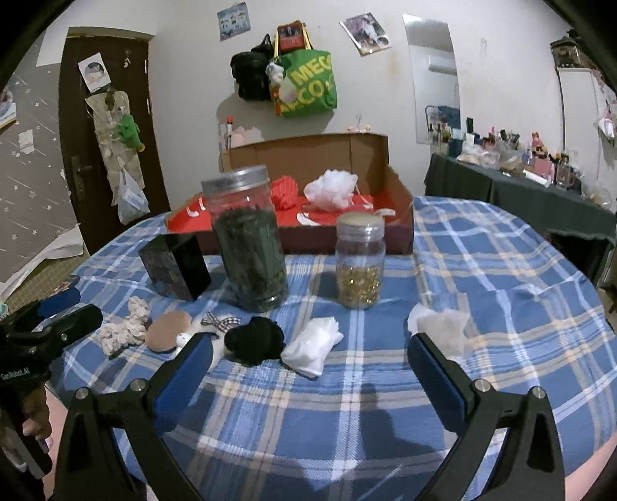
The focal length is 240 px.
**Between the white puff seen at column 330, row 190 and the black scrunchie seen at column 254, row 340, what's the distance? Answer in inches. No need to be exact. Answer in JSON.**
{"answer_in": 12}

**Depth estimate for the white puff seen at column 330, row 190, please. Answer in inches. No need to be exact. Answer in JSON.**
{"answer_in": 15}

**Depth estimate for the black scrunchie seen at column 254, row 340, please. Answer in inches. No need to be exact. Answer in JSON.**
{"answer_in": 6}

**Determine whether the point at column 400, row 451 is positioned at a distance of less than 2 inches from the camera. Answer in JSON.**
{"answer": false}

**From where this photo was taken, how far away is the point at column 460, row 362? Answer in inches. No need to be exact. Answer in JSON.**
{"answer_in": 5}

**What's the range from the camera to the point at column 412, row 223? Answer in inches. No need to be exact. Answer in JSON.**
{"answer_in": 10}

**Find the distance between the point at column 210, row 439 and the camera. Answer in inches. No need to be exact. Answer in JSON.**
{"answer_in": 4}

